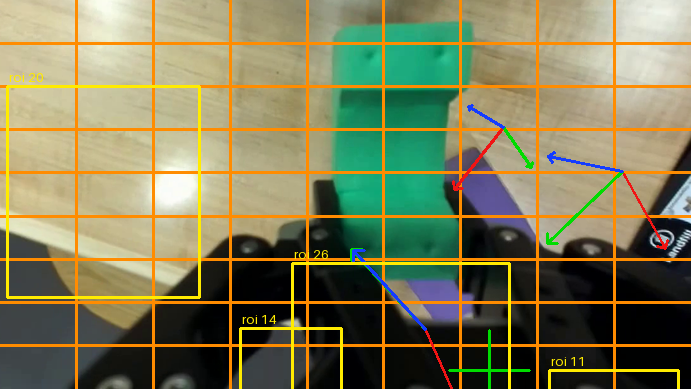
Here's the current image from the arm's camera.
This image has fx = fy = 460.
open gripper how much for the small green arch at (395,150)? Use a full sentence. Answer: To fit around the small green arch at (395,150), the fingers should spread 3.7 cm.
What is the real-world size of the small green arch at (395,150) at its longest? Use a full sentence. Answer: Measured along its longest side, the small green arch at (395,150) is about 7.7 cm.
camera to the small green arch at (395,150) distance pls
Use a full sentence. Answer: As far as I can tell, the small green arch at (395,150) is 15.2 cm from the camera.
